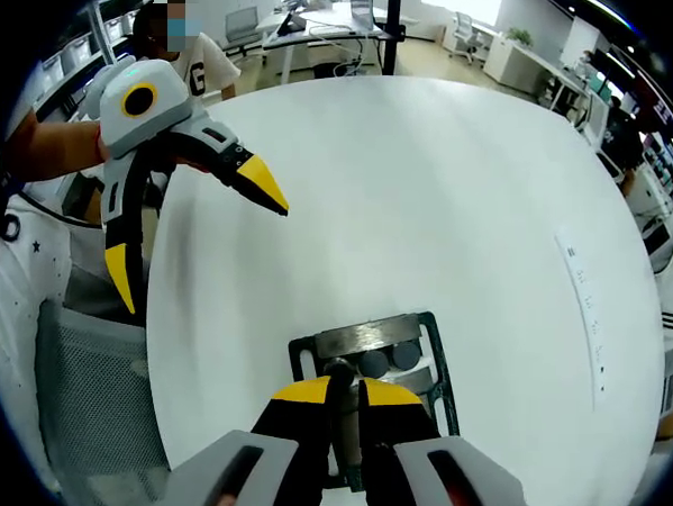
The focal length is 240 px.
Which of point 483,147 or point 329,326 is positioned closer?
point 329,326

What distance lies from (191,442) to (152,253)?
0.789ft

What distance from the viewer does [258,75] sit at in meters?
1.938

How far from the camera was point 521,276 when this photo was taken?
0.222m

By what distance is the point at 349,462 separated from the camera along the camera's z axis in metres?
0.134

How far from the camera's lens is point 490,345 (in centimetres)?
19.2

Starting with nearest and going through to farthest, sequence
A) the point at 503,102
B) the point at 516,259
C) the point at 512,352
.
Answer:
the point at 512,352
the point at 516,259
the point at 503,102

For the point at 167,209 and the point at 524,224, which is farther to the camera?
the point at 167,209

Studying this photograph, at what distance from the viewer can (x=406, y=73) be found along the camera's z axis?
6.315ft

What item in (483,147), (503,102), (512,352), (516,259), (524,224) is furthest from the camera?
(503,102)

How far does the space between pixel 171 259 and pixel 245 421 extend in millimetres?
207

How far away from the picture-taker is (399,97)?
1.261 ft

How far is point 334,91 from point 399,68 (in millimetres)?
2474

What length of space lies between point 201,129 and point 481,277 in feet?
0.983

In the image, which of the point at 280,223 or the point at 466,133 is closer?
the point at 280,223

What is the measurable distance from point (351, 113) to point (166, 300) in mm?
390

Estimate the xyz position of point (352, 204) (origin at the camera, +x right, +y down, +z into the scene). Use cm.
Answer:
(1.8, -5.6, 26.8)

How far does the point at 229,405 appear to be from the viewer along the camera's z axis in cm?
17.7

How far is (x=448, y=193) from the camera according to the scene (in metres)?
0.274

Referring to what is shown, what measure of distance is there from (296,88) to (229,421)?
563 mm

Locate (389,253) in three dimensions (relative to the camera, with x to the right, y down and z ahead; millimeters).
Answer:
(54, 0, 240)

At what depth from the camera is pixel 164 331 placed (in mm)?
208

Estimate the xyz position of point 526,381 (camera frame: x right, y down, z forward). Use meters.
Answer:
(0.209, 0.138, 0.169)
